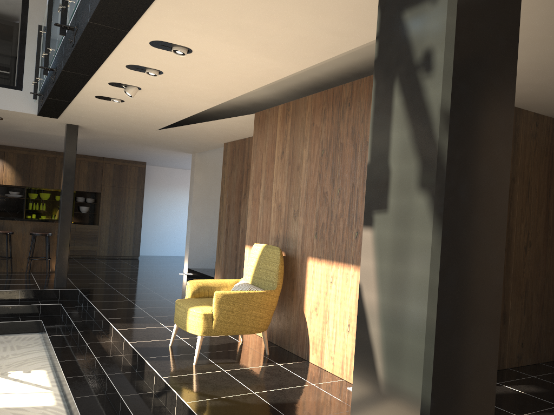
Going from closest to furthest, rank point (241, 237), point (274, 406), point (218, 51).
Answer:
point (274, 406)
point (218, 51)
point (241, 237)

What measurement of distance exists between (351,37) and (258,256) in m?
2.55

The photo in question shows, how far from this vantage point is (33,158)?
11957mm

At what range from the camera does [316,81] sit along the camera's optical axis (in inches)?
221

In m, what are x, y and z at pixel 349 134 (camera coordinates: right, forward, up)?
(0.67, 4.39, 0.73)

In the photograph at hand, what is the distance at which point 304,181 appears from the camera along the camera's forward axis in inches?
196

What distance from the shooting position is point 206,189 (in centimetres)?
1070

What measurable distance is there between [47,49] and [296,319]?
3970 mm

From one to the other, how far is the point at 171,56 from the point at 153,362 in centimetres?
271

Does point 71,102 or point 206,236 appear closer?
point 71,102

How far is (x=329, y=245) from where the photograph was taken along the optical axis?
455 centimetres

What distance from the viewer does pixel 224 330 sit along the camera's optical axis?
447 cm

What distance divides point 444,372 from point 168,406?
137 inches

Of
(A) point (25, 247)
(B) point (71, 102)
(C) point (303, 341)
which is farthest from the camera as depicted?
(A) point (25, 247)

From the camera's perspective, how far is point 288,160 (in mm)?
5286

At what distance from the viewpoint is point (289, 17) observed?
311 centimetres

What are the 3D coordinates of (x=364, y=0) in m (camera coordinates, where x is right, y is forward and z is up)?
(0.51, 2.80, 1.25)

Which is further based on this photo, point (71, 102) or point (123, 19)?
point (71, 102)

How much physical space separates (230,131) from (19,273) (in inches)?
201

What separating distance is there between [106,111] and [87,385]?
3684mm

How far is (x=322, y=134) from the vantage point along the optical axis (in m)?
4.76

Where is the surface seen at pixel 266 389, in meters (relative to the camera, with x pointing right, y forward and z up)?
(-0.09, 3.87, -1.42)

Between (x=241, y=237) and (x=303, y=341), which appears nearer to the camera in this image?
(x=303, y=341)
